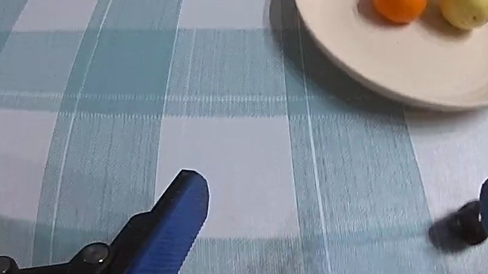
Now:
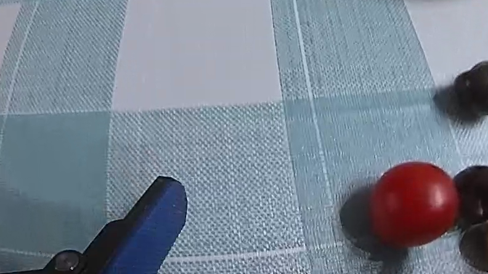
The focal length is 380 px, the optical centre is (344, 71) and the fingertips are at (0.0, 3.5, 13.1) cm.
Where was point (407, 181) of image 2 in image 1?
out of view
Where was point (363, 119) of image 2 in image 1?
[367, 250]
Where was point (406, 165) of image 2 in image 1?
out of view
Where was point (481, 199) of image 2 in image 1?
out of view
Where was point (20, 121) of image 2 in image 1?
[68, 241]
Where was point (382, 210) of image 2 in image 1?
out of view
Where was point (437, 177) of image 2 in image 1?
out of view
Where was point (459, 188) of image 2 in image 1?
out of view
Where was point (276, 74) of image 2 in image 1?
[294, 209]
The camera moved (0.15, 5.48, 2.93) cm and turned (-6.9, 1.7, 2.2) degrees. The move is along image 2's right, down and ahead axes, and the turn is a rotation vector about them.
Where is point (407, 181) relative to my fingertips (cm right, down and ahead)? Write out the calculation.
In image 1: out of view, so can't triangulate
Depth ≈ 13.7 cm
Right of the camera ≈ 2.4 cm
Down from the camera ≈ 4.2 cm
Offset = (right, down, depth) - fingertips = (2.4, 4.2, 13.7) - (0.0, 3.5, 13.1) = (2.4, 0.7, 0.6) cm
Between the fingers? maybe
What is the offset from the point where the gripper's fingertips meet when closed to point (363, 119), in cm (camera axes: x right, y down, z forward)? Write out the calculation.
In image 1: (367, 250)
Lens distortion: too large to triangulate
Depth ≈ 18.1 cm
Right of the camera = (x - centre x) · depth / focal length = (363 - 344) · 18.1 / 380 = 0.9 cm
Down from the camera = (y - centre y) · depth / focal length = (119 - 71) · 18.1 / 380 = 2.3 cm
Offset = (right, down, depth) - fingertips = (0.9, 2.3, 18.1) - (0.0, 3.5, 13.1) = (0.9, -1.2, 5.0) cm
Between the fingers? no
